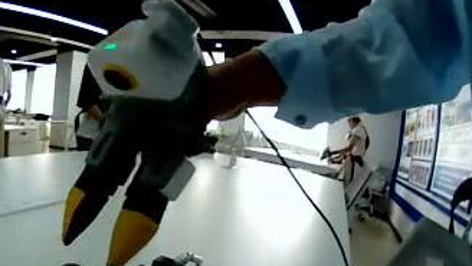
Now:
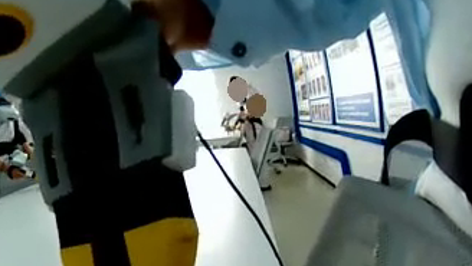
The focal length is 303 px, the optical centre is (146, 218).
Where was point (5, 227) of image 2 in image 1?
hidden
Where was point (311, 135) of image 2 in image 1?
[403, 194]
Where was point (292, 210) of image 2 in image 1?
[363, 259]
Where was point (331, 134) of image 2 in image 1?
[421, 199]
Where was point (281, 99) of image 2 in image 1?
[386, 149]
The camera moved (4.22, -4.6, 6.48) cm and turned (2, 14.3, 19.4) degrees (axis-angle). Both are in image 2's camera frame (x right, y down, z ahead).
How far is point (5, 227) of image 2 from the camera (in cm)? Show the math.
In image 1: hidden, so can't triangulate
Depth ≈ 83.1 cm
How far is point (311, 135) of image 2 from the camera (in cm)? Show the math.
In image 1: (403, 194)
Lens distortion: too large to triangulate
Depth ≈ 398.1 cm
